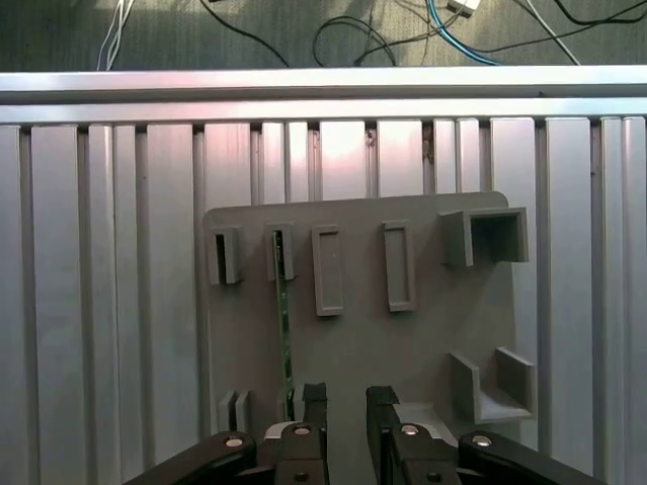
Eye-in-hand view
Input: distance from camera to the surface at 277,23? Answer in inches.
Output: It's roughly 44 inches from the lens.
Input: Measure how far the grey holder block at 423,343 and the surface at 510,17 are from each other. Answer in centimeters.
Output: Somewhere around 119 centimeters.
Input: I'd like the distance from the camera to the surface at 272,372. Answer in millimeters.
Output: Roughly 269 millimeters.
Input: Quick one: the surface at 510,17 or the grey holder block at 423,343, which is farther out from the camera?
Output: The surface at 510,17 is more distant.
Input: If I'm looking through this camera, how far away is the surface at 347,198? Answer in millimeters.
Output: Maybe 271 millimeters.
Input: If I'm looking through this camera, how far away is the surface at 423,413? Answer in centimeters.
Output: Roughly 26 centimeters.
